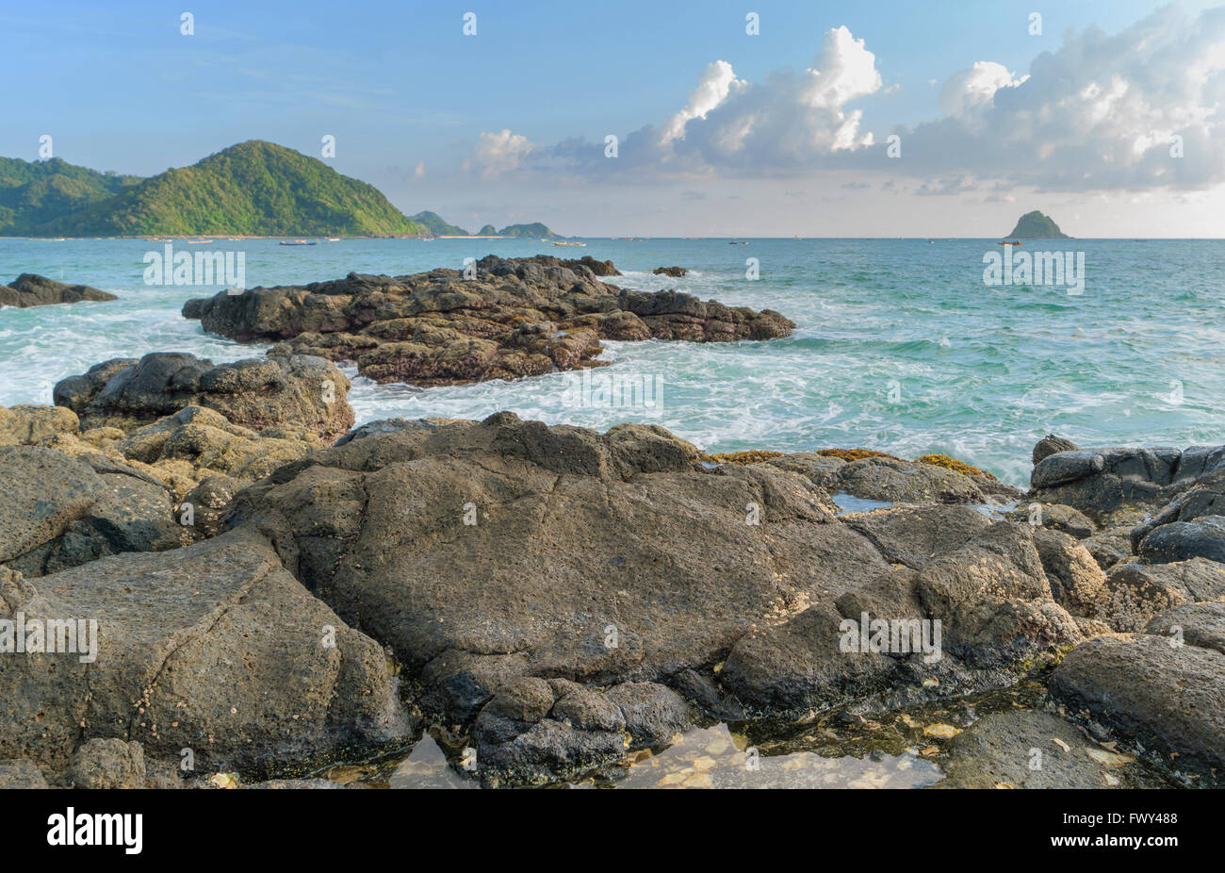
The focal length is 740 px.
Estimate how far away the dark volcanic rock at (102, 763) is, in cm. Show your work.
Opposite edges: (69, 769), (145, 769)
True size ≈ 39.7 cm
Size in pixels = 145 - 69 = 76 px
Depth = focal length × true size / size in pixels = 740 × 39.7 / 76 = 386.6 cm
